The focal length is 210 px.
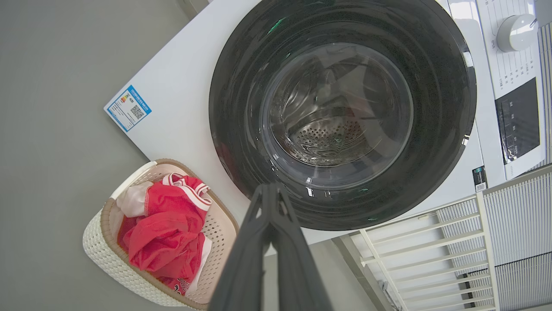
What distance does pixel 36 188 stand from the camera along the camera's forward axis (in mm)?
316

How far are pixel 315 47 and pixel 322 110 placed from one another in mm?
125

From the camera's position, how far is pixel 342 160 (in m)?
0.469

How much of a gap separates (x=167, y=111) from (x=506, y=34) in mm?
568

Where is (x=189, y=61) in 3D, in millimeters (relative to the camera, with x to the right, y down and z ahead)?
(-149, -157, 369)

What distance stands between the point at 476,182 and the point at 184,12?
1175mm

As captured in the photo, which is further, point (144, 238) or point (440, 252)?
point (440, 252)

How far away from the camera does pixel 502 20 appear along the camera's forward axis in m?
0.288

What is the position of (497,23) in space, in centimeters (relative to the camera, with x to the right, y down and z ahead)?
(33.3, -19.1, 29.1)

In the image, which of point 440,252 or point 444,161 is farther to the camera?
point 440,252

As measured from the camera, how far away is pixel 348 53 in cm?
36.6

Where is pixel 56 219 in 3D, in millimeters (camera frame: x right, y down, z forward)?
(-349, 108, 324)

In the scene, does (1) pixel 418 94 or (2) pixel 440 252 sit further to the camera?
(2) pixel 440 252

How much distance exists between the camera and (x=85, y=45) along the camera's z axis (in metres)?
0.476

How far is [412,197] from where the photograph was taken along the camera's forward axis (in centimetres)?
39.6

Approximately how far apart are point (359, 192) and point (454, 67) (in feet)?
0.875

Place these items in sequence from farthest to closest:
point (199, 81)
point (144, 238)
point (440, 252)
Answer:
1. point (440, 252)
2. point (199, 81)
3. point (144, 238)

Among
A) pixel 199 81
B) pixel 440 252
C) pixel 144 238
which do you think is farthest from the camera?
pixel 440 252

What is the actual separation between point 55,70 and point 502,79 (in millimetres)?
813

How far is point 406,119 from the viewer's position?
38.8 cm

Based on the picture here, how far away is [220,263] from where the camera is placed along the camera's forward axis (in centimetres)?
43.1

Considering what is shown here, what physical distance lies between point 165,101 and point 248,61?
0.180m

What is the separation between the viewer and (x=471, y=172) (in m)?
0.400
